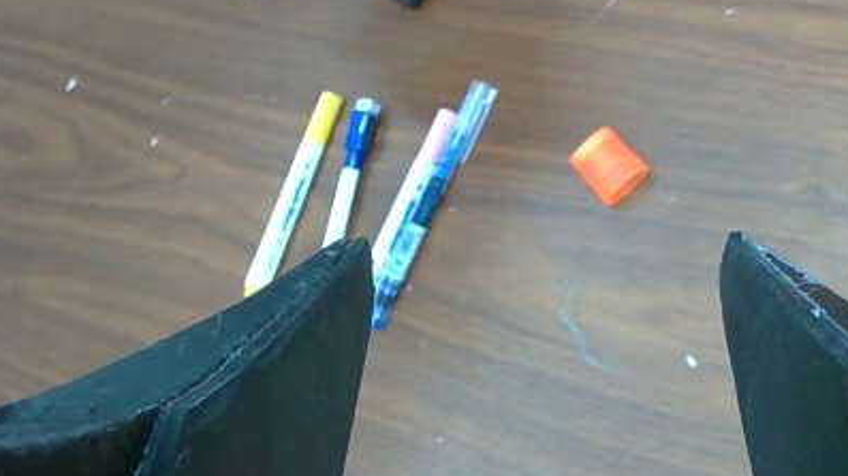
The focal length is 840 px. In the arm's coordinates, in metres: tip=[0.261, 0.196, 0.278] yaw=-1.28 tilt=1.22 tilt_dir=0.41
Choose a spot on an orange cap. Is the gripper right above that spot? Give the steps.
Orange cap: at (611, 169)
Where the gripper would land: (725, 369)
Gap right in the image ≈ -0.047 m
Gap up in the image ≈ 0.094 m
Image right, in the arm's axes = (cos(yaw), sin(yaw)) = (cos(-1.28), sin(-1.28)) = (0.287, -0.958)
Image up, in the arm's axes = (-sin(yaw), cos(yaw)) = (0.958, 0.287)
Move = gap right × image right + gap up × image up = -0.047 × (0.287, -0.958) + 0.094 × (0.958, 0.287) = (0.077, 0.072) m
Goal = tip + move = (0.261, 0.196) + (0.077, 0.072) = (0.338, 0.268) m
Distance to move = √(0.077² + 0.072²) = 0.105 m
Lined up (within 0.02 m)? 0.105 ≥ 0.02, so no
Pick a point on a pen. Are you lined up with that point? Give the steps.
Pen: at (312, 144)
Where the gripper would land: (725, 369)
Gap right in the image ≈ -0.220 m
Gap up in the image ≈ 0.127 m
Image right, in the arm's axes = (cos(yaw), sin(yaw)) = (cos(-1.28), sin(-1.28)) = (0.287, -0.958)
Image up, in the arm's axes = (-sin(yaw), cos(yaw)) = (0.958, 0.287)
Move = gap right × image right + gap up × image up = -0.220 × (0.287, -0.958) + 0.127 × (0.958, 0.287) = (0.059, 0.247) m
Goal = tip + move = (0.261, 0.196) + (0.059, 0.247) = (0.320, 0.443) m
Distance to move = √(0.059² + 0.247²) = 0.254 m
Lined up (within 0.02 m)? 0.254 ≥ 0.02, so no
